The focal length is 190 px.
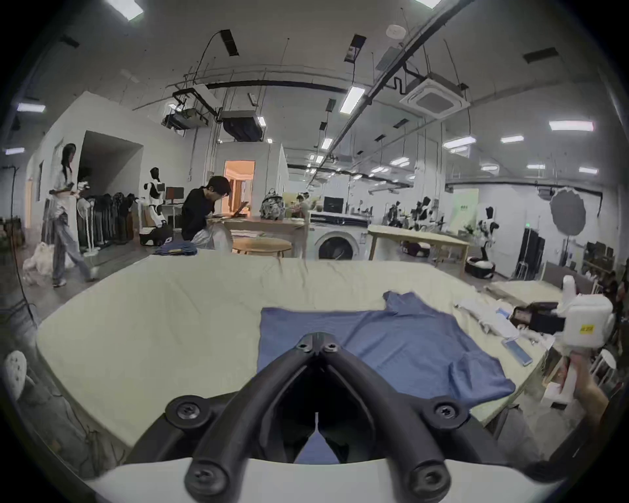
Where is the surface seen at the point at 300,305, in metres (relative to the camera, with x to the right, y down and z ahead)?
(-0.050, 0.188, 0.638)

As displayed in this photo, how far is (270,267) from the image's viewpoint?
96.4 cm

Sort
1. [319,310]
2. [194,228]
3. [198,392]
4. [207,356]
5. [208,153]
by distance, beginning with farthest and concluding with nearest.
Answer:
[208,153] > [194,228] > [319,310] > [207,356] > [198,392]

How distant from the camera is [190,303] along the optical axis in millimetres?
519

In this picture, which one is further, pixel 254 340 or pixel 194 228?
pixel 194 228

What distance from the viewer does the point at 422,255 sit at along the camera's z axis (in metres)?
4.226

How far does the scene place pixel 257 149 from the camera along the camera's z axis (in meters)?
5.786

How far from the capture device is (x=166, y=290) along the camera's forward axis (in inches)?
21.57

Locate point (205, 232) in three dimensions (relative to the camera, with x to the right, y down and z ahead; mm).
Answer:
(-1088, -200, 1647)

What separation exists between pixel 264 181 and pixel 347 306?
6.319 meters

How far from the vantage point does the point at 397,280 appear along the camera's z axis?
95.6cm

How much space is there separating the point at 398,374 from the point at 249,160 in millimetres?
6981

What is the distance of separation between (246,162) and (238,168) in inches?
16.90

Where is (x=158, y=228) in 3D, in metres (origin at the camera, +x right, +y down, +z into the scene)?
(-3.020, -0.463, 2.755)

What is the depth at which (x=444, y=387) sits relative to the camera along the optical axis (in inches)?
11.63

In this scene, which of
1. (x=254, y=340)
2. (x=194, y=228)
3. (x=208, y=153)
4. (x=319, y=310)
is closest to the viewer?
(x=254, y=340)

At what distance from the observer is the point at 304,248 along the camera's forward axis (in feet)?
5.896

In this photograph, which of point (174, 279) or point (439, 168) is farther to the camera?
point (439, 168)

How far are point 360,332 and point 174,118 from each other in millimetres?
6627

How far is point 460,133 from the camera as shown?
16.883ft

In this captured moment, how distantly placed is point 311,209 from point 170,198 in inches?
173.58

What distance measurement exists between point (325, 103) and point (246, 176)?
4.352m

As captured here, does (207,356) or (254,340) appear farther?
(254,340)
